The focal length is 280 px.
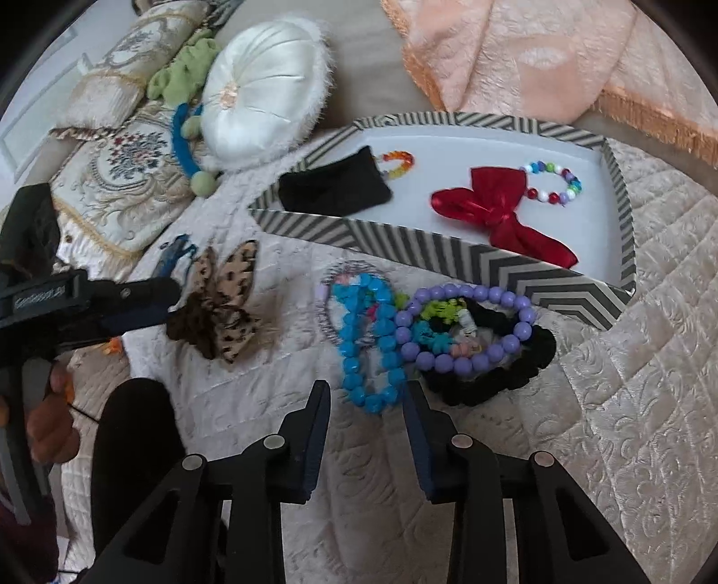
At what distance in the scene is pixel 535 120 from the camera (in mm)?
196

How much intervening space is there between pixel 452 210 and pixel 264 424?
0.598 ft

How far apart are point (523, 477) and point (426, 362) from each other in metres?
0.073

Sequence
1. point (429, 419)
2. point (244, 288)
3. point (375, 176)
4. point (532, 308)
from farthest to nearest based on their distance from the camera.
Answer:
point (375, 176) > point (244, 288) > point (532, 308) > point (429, 419)

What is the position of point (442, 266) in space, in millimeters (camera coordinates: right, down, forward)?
(50, -32, 163)

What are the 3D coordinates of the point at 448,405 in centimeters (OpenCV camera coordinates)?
(4.2, 4.1, 12.3)

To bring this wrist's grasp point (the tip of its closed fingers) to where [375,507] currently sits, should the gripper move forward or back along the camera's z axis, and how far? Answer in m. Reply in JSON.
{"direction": "back", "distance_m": 0.021}

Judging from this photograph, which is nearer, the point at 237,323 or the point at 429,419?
the point at 429,419

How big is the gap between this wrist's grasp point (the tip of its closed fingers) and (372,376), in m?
0.017

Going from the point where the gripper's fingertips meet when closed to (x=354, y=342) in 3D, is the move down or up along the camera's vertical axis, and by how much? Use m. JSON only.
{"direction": "up", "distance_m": 0.024}

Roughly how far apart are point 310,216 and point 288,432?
0.163 metres

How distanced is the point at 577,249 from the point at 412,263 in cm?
12.0

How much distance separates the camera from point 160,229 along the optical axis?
50.8cm

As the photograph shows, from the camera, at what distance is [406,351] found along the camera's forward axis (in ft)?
0.437

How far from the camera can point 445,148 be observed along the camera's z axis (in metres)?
0.265

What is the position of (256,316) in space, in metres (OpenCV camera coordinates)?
(-0.082, -0.002, 0.207)

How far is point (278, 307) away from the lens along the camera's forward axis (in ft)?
0.674

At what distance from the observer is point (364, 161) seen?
21.9 centimetres

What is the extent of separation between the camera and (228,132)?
1.392 feet

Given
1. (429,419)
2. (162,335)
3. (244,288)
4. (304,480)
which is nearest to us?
(304,480)

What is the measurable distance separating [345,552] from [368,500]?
31 millimetres

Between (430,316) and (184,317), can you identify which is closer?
(430,316)

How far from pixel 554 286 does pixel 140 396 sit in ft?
1.185

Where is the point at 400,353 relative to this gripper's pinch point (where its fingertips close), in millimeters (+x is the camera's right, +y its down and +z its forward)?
(18, -20, 6)

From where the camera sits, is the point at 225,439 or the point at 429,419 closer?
the point at 429,419

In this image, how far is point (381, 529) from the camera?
0.330 feet

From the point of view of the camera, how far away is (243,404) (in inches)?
6.54
